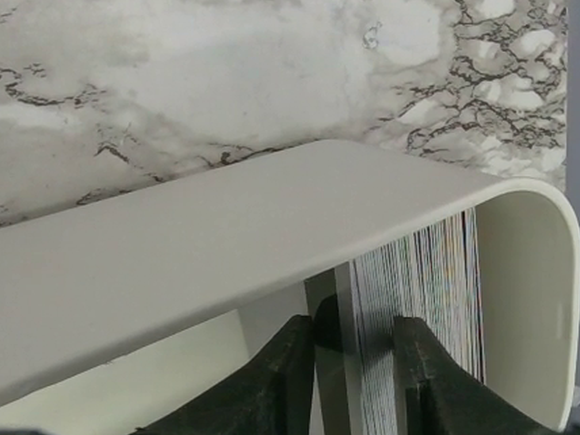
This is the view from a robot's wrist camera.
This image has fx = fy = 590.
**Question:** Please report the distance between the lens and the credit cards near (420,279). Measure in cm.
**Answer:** 15

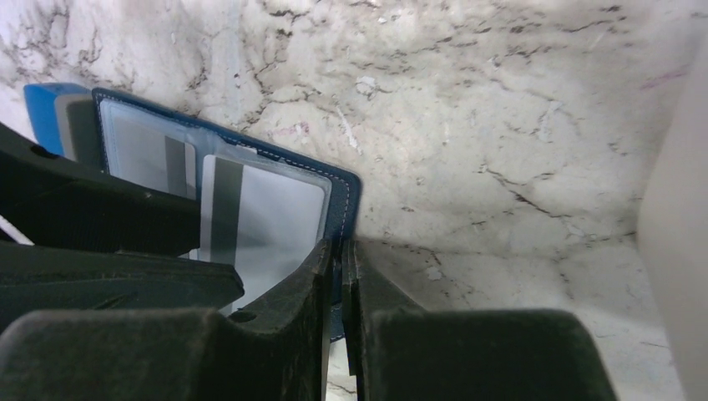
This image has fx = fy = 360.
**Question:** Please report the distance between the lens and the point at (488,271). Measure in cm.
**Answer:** 13

